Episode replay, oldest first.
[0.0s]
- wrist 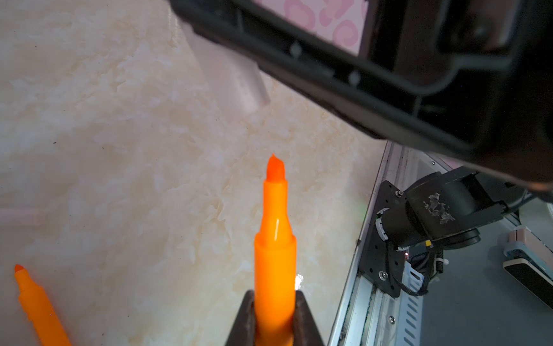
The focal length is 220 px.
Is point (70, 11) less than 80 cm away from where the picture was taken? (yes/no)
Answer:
Yes.
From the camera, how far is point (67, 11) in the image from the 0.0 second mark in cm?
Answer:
Approximately 34.9 cm.
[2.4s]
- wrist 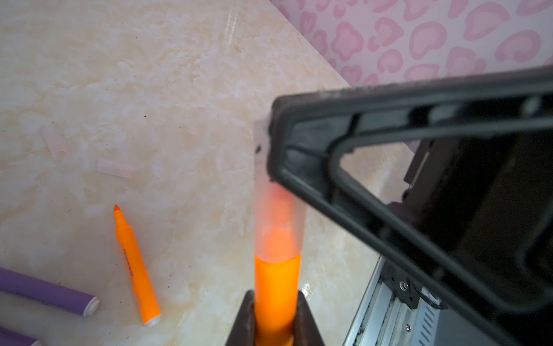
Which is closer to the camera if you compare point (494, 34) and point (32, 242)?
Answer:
Point (32, 242).
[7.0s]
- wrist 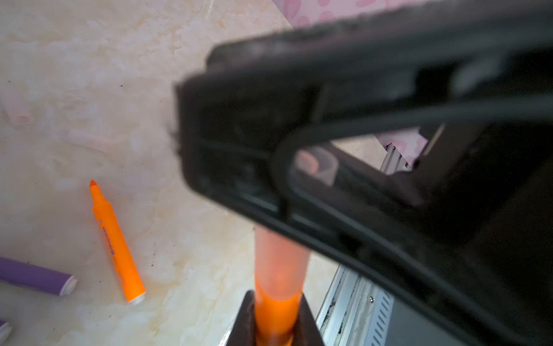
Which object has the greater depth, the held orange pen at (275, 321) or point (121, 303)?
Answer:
Point (121, 303).
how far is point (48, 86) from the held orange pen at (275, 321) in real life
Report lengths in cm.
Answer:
Approximately 33.3 cm.
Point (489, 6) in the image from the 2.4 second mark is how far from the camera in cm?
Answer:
Approximately 43.2 cm.
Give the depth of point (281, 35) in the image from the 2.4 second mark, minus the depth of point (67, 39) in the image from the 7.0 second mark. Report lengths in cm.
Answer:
29.7 cm.
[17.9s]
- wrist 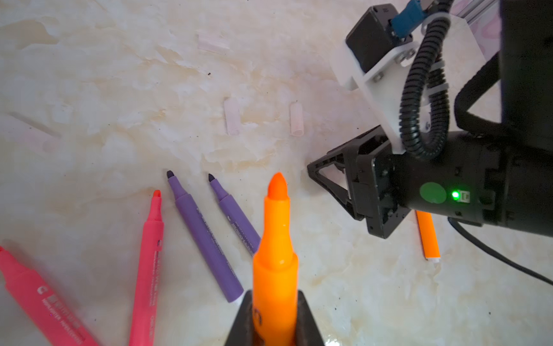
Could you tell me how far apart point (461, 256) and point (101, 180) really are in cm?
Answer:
Approximately 44.2 cm.
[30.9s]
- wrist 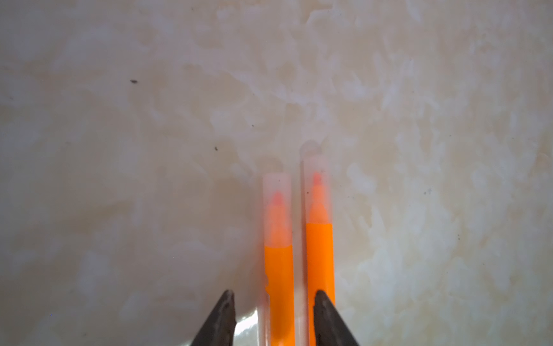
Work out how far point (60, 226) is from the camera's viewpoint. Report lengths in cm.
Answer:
Approximately 8.8 cm.
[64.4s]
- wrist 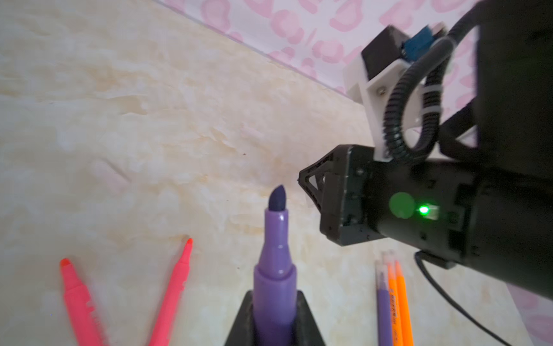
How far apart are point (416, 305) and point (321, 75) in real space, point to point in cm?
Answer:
Approximately 48.5 cm.
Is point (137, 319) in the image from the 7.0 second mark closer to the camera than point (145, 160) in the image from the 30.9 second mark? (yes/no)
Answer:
No.
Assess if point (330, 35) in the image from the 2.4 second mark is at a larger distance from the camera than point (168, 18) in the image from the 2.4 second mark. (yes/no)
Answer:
Yes.
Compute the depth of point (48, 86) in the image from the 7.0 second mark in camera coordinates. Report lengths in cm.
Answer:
Approximately 23.7 cm.
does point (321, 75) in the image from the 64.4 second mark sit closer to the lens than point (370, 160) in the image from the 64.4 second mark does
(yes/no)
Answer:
No.
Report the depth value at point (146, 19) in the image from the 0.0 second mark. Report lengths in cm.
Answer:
Approximately 40.9 cm.
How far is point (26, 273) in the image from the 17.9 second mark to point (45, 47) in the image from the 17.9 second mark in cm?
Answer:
Approximately 18.4 cm.
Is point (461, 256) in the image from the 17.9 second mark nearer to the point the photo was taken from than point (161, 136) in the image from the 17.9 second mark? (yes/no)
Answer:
No.
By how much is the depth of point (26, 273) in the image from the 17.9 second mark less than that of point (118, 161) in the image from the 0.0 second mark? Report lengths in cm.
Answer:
13.1 cm.
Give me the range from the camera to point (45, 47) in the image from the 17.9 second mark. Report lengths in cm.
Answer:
Approximately 19.5 cm.
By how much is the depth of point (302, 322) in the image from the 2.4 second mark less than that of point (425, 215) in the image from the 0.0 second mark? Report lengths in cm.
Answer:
21.2 cm.
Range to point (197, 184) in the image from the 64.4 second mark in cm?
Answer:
Approximately 26.6 cm.
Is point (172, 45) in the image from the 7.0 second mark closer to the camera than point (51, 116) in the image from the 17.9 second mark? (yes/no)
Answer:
No.
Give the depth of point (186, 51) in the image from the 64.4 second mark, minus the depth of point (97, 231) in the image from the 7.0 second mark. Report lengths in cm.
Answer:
14.8 cm.
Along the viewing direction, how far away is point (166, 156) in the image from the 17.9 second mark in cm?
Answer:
Approximately 20.3 cm.
